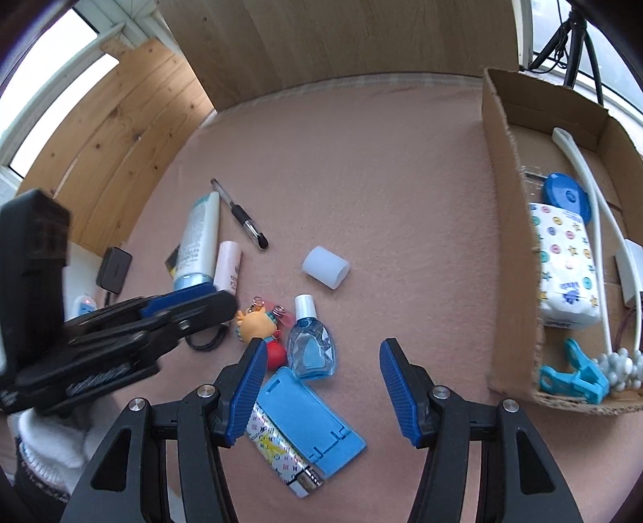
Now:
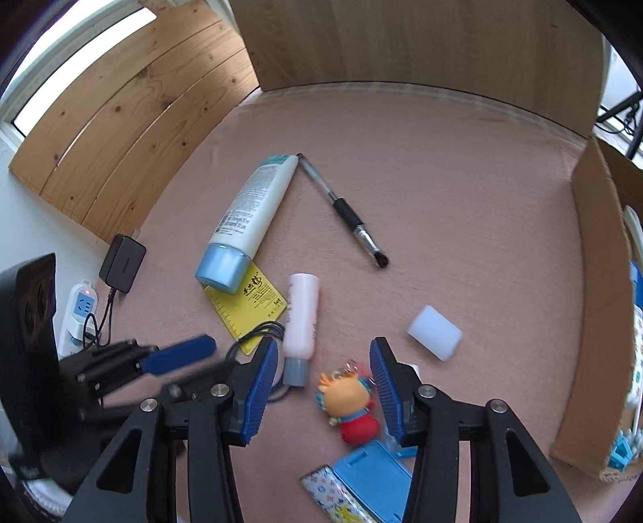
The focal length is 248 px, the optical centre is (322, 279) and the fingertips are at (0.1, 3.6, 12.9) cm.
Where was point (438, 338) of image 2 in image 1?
[328, 270]
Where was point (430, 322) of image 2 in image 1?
[320, 259]
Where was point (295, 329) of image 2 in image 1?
[218, 281]
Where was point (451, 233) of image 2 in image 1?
[346, 189]
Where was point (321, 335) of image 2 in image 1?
[243, 286]
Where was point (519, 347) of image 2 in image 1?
[417, 271]
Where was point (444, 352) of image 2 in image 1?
[333, 281]
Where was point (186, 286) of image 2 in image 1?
[160, 275]
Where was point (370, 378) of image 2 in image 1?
[275, 311]
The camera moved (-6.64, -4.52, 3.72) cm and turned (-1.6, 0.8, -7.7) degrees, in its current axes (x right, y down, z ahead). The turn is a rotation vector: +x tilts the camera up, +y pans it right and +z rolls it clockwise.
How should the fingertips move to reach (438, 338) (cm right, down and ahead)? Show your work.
In image 1: (328, 270)
Lens distortion: too large to triangulate
Depth ≈ 12.9 cm
Right of the camera ≈ 6.7 cm
Down from the camera ≈ 3.4 cm
Offset = (right, down, depth) - fingertips = (6.7, 3.4, 12.9) - (0.1, 3.6, 12.9) = (6.6, -0.2, 0.0) cm
Would closing now pinch that exact spot? no
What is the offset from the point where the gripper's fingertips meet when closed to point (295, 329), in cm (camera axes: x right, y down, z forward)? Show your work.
In image 1: (218, 281)
Lens distortion: too large to triangulate
Depth ≈ 14.7 cm
Right of the camera = (x - centre x) · depth / focal length = (295 - 322) · 14.7 / 248 = -1.6 cm
Down from the camera = (y - centre y) · depth / focal length = (329 - 279) · 14.7 / 248 = 3.0 cm
Offset = (right, down, depth) - fingertips = (-1.6, 3.0, 14.7) - (0.1, 3.6, 12.9) = (-1.7, -0.6, 1.8) cm
Would closing now pinch that exact spot? no
